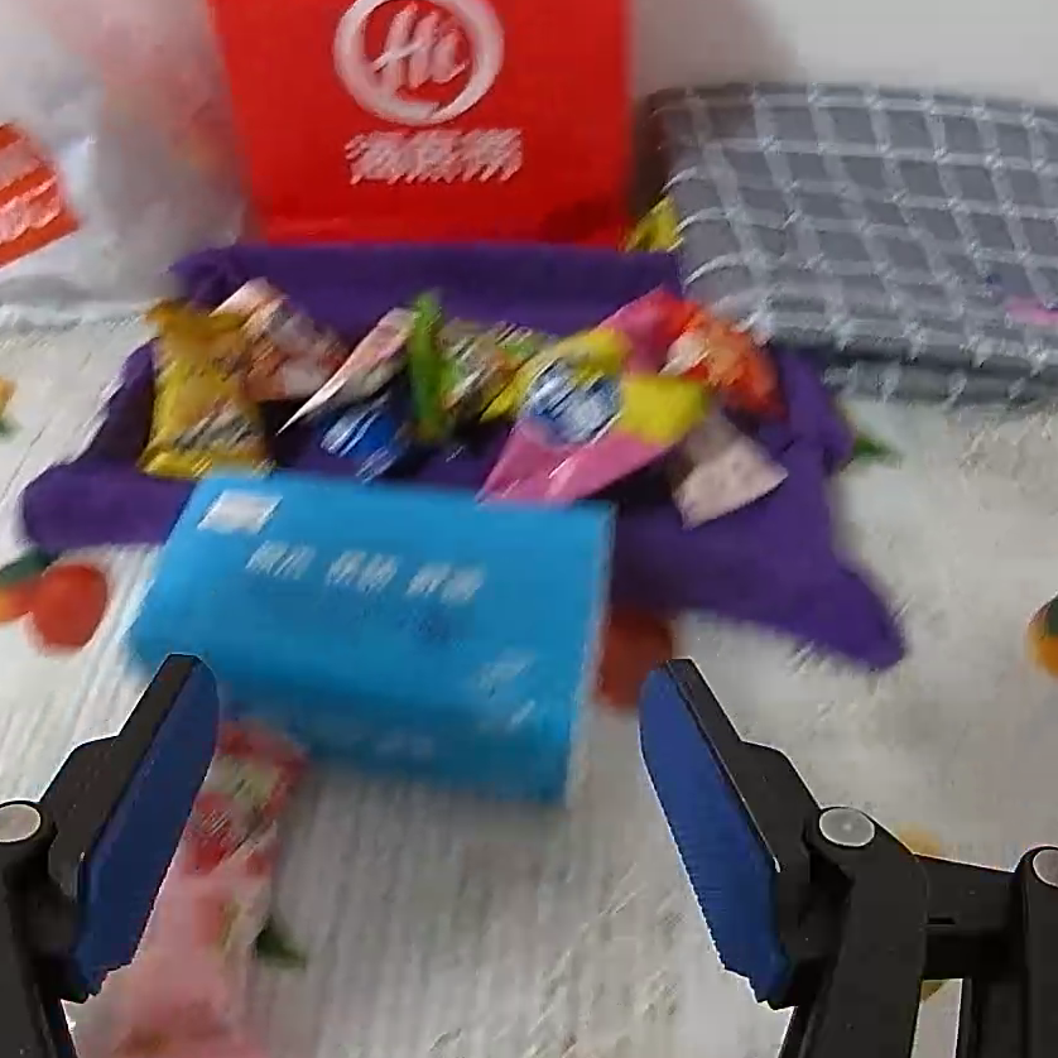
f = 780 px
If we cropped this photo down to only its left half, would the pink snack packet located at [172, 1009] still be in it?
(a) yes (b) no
a
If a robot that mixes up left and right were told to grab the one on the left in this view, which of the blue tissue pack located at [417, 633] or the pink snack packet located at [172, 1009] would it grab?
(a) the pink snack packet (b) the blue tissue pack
b
